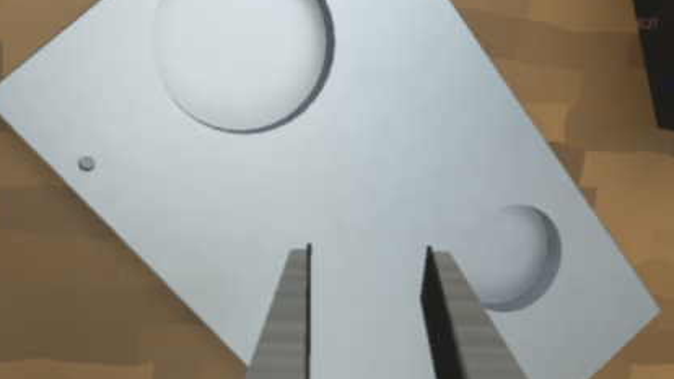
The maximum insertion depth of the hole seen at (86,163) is 0.5 centimeters.
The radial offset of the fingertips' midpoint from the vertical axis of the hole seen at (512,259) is 7.6 centimeters.
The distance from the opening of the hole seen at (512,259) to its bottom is 0.7 centimeters.
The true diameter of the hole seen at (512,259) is 3.4 centimeters.
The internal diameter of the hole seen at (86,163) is 0.4 centimeters.
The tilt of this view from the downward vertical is 22 deg.
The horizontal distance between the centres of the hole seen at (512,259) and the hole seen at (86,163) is 12.7 centimeters.
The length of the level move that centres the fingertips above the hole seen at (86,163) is 5.1 centimeters.
